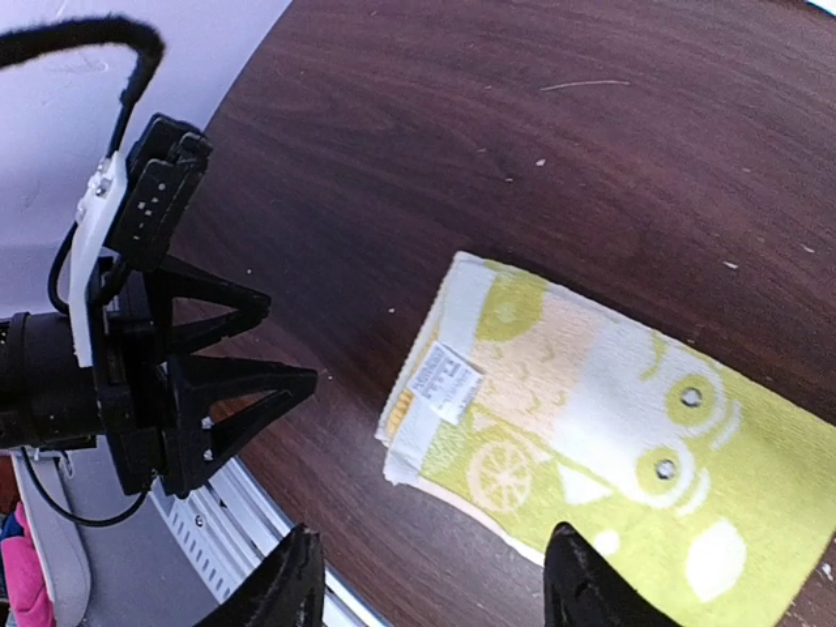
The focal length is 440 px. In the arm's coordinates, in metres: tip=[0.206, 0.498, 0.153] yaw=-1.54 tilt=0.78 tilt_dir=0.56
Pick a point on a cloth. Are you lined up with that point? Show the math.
Cloth: pixel (598, 425)
Spot straight below the gripper: (546, 476)
Gap right in the picture ≈ 0.026 m
Gap up in the picture ≈ 0.023 m
Picture right, in the arm's axes = (cos(yaw), sin(yaw)) = (cos(-1.54), sin(-1.54)) = (0.031, -1.000)
Picture up, in the arm's axes = (-sin(yaw), cos(yaw)) = (1.000, 0.031)
Move = gap right × picture right + gap up × picture up = 0.026 × (0.031, -1.000) + 0.023 × (1.000, 0.031) = (0.024, -0.025) m
Target = tip + move = (0.206, 0.498) + (0.024, -0.025) = (0.230, 0.473) m
Distance to move = √(0.024² + (-0.025)²) = 0.035 m
Lined up (within 0.02 m)? 0.035 ≥ 0.02, so no
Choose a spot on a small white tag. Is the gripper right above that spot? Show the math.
Small white tag: pixel (446, 382)
Spot straight below the gripper: (546, 476)
Gap right in the picture ≈ -0.049 m
Gap up in the picture ≈ 0.050 m
Picture right, in the arm's axes = (cos(yaw), sin(yaw)) = (cos(-1.54), sin(-1.54)) = (0.031, -1.000)
Picture up, in the arm's axes = (-sin(yaw), cos(yaw)) = (1.000, 0.031)
Move = gap right × picture right + gap up × picture up = -0.049 × (0.031, -1.000) + 0.050 × (1.000, 0.031) = (0.048, 0.051) m
Target = tip + move = (0.206, 0.498) + (0.048, 0.051) = (0.254, 0.549) m
Distance to move = √(0.048² + 0.051²) = 0.070 m
Lined up (within 0.02 m)? 0.070 ≥ 0.02, so no
